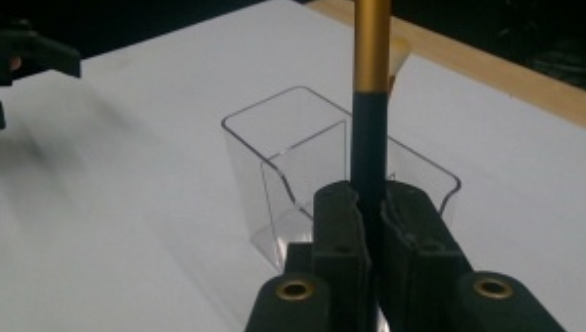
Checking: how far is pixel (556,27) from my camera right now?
Looks like 186.8 centimetres.
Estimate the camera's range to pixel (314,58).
About 53.4 centimetres.
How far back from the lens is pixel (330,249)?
It's 7.3 centimetres away.
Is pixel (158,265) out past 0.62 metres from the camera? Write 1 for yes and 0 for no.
0
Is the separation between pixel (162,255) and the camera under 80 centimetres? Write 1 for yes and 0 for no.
1
